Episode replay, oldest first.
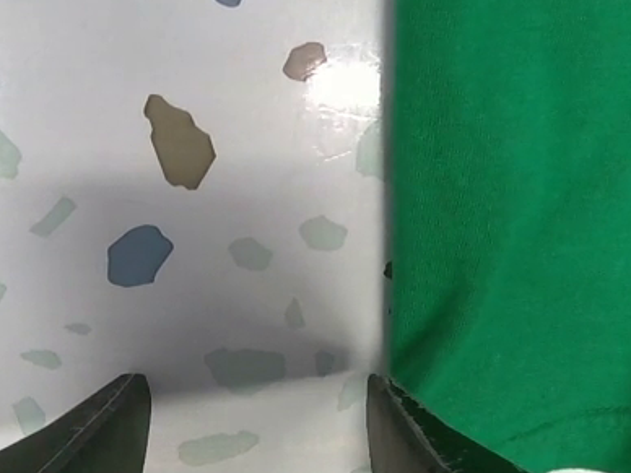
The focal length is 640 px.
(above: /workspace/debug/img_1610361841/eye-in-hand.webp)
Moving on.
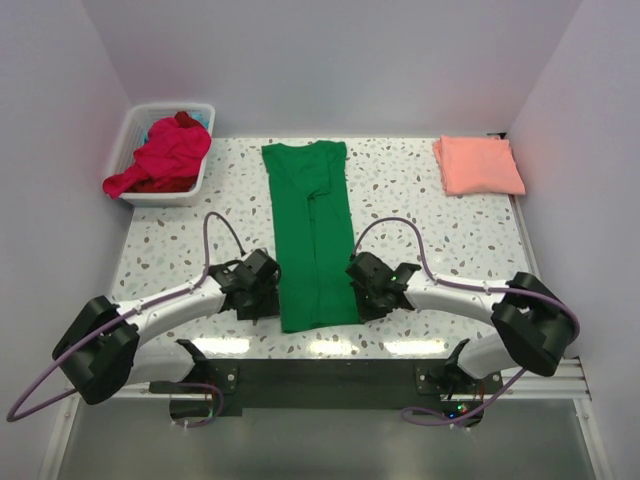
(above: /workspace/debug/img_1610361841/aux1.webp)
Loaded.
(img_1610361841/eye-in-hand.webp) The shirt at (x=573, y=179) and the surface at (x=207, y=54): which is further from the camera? shirt at (x=573, y=179)
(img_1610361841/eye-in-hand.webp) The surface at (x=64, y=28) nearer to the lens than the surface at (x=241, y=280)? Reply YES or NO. YES
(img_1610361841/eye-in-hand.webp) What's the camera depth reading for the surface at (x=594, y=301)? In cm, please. 16.2
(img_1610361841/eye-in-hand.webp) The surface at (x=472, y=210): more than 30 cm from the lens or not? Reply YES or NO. NO
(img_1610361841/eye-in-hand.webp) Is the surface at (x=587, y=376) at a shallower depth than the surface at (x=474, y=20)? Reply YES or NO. NO
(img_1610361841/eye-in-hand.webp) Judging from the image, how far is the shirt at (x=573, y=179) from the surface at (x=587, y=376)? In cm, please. 6.3
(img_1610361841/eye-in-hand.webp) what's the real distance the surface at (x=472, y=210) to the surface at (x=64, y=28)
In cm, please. 8.9
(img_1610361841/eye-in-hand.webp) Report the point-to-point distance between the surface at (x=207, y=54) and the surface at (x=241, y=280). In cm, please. 4.9
